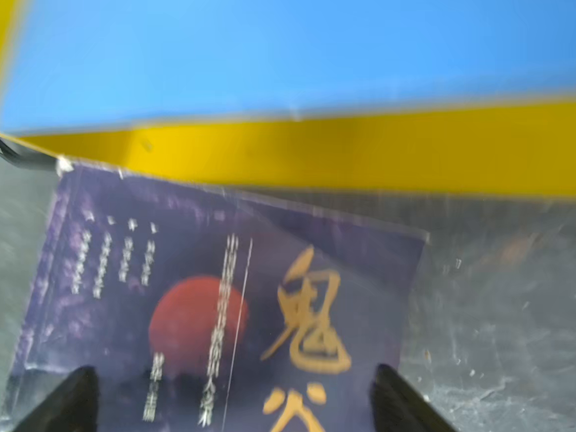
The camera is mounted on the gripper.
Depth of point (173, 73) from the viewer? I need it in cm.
16.8
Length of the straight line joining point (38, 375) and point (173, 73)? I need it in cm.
14.1
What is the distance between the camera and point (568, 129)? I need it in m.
0.231
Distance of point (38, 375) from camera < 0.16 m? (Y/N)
Y
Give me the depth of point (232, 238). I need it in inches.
5.5
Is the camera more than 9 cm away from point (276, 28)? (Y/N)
Y
